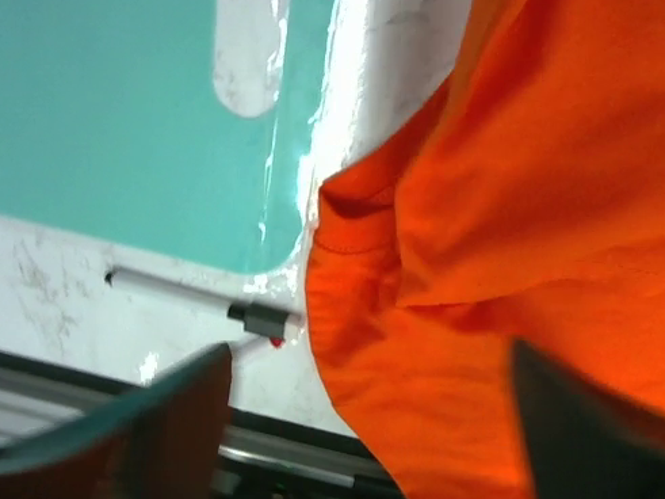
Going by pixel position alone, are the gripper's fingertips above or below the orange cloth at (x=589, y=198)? below
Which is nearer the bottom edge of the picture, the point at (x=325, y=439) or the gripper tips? the point at (x=325, y=439)
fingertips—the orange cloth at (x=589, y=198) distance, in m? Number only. 0.134
